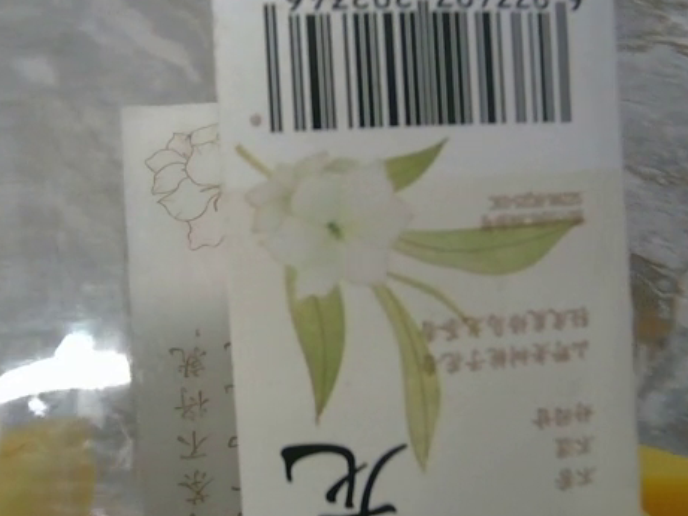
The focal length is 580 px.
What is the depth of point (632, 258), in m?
0.190
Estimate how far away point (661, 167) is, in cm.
19.9
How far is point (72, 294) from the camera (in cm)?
24.0
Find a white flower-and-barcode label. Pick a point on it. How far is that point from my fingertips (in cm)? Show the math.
Where the fingertips would meet: pixel (299, 449), depth ≈ 9.3 cm
White flower-and-barcode label: pixel (411, 243), depth ≈ 5.2 cm
Forward = object depth - fingertip depth = 5.2 - 9.3 = -4.1 cm
Right of the fingertips ≈ 1.0 cm
Down from the fingertips ≈ -3.4 cm
Distance = √(forward² + right² + down²) = √((-4.1)² + 1.0² + (-3.4)²) = 5.4 cm
